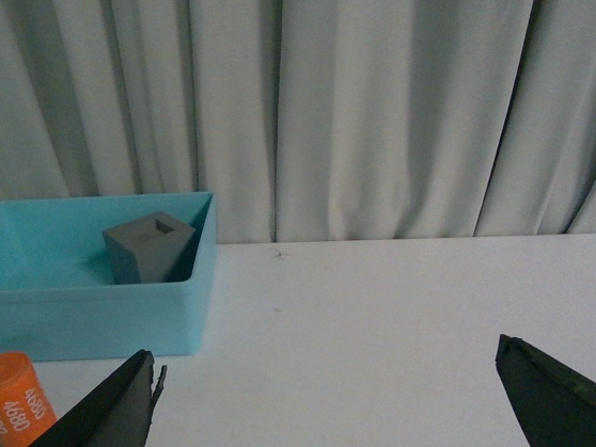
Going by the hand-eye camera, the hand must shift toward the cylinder down.
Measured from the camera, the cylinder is 354 mm away.
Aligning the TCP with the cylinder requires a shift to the left.
